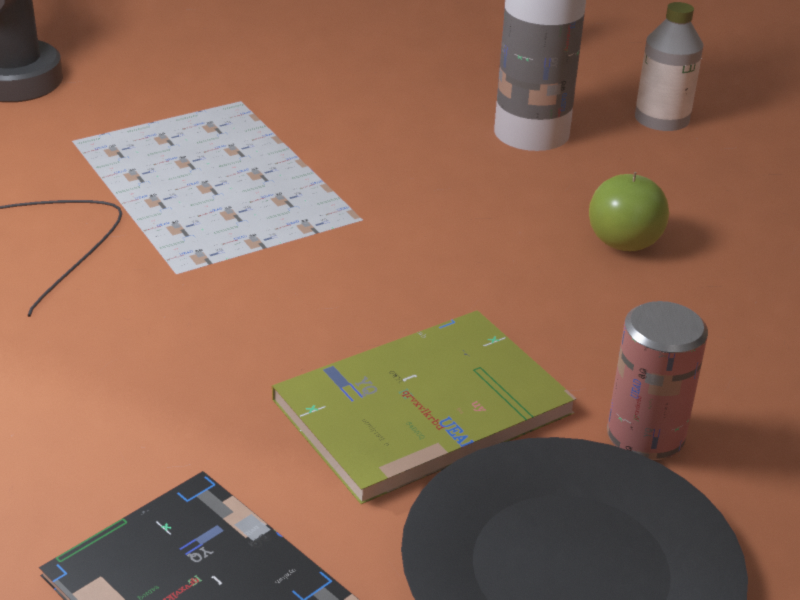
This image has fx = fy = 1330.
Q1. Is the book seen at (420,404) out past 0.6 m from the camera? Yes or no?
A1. Yes.

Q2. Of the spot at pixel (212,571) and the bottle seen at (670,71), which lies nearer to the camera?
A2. The spot at pixel (212,571).

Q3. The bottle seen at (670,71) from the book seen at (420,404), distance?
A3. 0.605 m.

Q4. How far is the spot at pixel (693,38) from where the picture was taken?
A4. 1.522 m.

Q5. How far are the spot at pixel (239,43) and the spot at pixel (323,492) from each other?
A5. 0.832 m.

